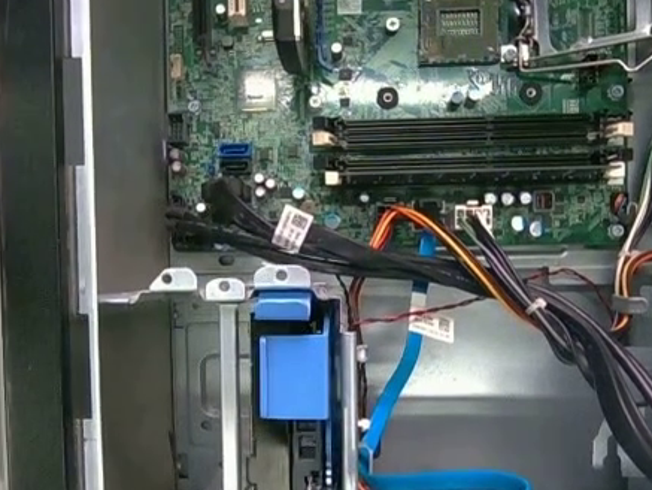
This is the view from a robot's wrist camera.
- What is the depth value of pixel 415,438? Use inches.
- Estimated at 13.3 inches.
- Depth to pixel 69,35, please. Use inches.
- Around 7.0 inches.
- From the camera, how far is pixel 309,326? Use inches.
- Somewhere near 7.6 inches.
